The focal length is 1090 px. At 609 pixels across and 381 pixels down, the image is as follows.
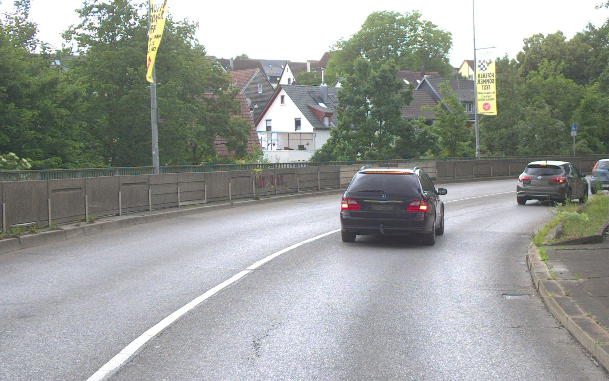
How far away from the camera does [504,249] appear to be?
809 inches

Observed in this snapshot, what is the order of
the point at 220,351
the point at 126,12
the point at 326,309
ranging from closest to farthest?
the point at 220,351 → the point at 326,309 → the point at 126,12

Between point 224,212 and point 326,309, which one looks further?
point 224,212

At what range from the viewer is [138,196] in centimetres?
2524

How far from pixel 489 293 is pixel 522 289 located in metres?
0.73

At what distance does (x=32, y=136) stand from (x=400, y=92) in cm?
3493

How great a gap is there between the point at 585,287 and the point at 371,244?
8027mm

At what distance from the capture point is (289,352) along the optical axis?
9095 millimetres

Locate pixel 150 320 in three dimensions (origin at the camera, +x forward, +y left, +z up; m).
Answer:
(10.53, 1.47, -1.28)

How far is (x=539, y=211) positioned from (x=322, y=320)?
2352 centimetres

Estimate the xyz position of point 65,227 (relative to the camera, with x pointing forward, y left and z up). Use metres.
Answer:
(19.96, 4.35, -0.75)

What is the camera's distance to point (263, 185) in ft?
115

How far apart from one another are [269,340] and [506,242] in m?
13.5

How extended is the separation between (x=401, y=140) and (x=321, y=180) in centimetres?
2332

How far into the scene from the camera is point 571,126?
76610 mm

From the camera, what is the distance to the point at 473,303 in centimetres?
1256

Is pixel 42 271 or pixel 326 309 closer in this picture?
pixel 326 309

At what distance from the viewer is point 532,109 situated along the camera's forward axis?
74543 millimetres

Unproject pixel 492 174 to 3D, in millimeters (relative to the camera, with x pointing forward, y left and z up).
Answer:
(56393, -9848, 631)

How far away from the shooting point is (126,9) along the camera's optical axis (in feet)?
133

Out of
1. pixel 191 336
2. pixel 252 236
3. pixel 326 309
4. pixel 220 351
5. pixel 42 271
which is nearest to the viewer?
pixel 220 351

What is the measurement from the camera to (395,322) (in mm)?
10765

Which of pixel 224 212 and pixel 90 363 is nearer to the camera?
pixel 90 363
